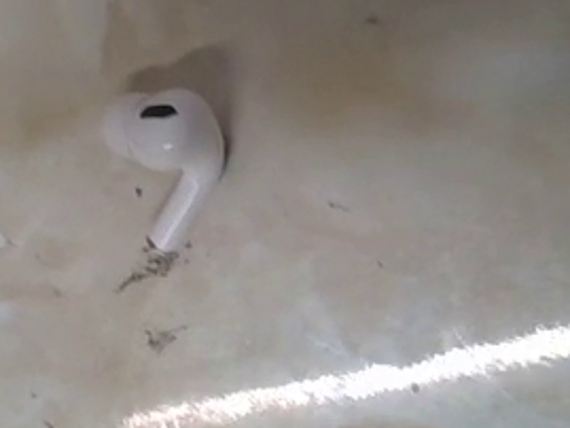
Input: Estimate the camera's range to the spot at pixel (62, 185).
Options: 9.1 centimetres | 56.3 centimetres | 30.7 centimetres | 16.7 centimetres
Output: 16.7 centimetres
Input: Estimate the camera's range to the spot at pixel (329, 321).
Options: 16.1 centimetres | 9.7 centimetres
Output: 16.1 centimetres
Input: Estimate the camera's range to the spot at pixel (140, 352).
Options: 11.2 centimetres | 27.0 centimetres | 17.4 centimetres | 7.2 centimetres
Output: 17.4 centimetres
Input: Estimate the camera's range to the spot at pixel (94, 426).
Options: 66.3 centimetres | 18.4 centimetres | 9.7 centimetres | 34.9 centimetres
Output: 18.4 centimetres
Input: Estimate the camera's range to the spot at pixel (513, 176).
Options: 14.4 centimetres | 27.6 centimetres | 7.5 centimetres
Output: 14.4 centimetres
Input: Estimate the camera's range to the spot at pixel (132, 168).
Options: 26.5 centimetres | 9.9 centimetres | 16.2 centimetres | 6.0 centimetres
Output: 16.2 centimetres
